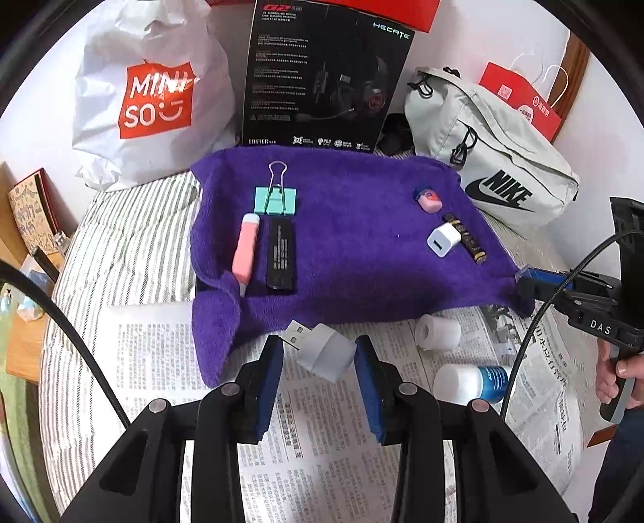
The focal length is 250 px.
(1) Q: distance between the pink eraser at [429, 200] and the white bottle at [471, 382], in centimeters? Leave out the unit.
Solution: 23.0
(2) Can you tell how far pixel [209, 351] is from the camera, in centimeters? Leave out the unit.
Solution: 13.7
(3) Give me the range from the camera to the pink tube at [246, 252]. Answer in centimeters. Leave out the unit.
Solution: 19.8
